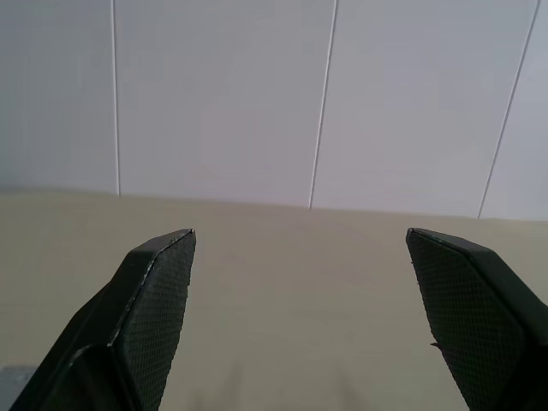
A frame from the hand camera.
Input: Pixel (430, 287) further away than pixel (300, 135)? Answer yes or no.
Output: no
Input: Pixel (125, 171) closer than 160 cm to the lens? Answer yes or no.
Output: yes
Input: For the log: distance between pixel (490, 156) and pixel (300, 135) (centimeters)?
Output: 40.6 cm
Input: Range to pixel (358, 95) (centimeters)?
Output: 63.6 cm
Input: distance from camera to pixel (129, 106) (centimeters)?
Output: 62.1 cm
